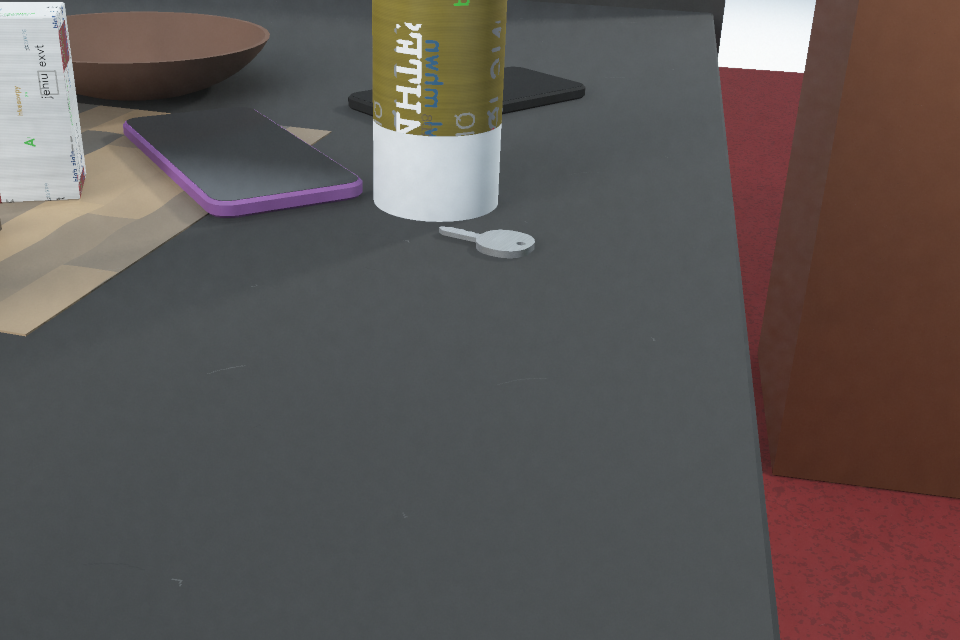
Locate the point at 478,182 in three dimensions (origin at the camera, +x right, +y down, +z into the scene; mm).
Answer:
(-1, -63, 490)

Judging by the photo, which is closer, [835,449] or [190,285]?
[190,285]

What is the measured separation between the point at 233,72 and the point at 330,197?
212mm

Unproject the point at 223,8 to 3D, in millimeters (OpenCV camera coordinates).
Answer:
(-233, -283, 970)

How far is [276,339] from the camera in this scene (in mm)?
377

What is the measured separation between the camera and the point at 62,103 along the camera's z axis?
1.563 ft

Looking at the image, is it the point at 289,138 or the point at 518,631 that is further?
the point at 289,138

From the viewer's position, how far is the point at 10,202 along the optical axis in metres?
0.490

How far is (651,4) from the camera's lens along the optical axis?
1.051 m

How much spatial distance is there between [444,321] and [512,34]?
568 mm

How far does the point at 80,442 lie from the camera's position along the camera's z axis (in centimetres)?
31.3

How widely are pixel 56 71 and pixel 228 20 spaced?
292 millimetres

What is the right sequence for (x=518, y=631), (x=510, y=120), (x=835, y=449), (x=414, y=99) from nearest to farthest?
1. (x=518, y=631)
2. (x=414, y=99)
3. (x=510, y=120)
4. (x=835, y=449)

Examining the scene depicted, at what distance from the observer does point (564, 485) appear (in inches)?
11.88

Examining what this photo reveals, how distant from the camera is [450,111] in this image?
18.45 inches

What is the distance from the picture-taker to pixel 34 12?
467 millimetres

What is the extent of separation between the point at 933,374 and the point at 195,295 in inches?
60.31
